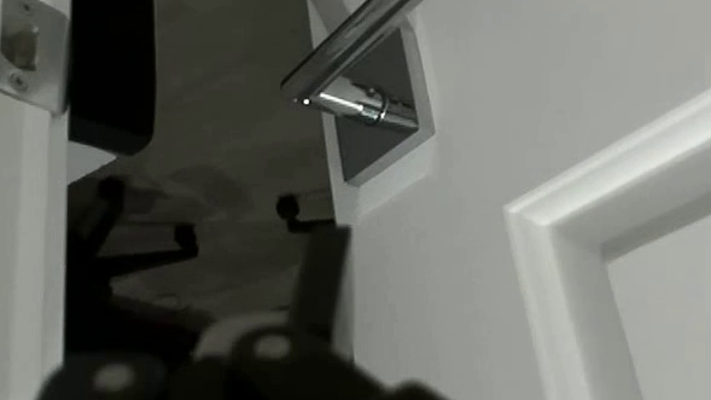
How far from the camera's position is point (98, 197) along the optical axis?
3176 millimetres

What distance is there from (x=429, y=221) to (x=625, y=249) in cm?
12.1

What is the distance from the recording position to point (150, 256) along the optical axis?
11.488 ft

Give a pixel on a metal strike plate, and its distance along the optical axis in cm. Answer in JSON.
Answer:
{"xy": [31, 51], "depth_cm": 41.3}

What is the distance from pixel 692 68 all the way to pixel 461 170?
135mm

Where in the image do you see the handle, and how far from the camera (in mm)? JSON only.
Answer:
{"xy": [368, 33], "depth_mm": 428}

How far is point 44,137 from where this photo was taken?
0.40 metres

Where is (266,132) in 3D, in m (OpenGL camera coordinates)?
(-0.287, 0.221, -2.903)

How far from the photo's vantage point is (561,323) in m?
0.36

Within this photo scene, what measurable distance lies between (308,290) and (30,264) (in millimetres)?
271

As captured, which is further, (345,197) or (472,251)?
(345,197)

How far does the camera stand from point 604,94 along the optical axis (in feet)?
1.26

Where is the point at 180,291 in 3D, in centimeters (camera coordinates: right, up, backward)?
(-81.9, -43.0, -428.4)

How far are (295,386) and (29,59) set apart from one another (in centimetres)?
34.3

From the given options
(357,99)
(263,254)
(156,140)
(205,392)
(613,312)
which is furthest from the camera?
(263,254)

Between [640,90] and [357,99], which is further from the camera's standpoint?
[357,99]

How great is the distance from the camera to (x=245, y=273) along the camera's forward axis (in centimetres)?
412.6

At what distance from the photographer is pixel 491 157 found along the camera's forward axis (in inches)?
17.02

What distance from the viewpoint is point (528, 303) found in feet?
1.25
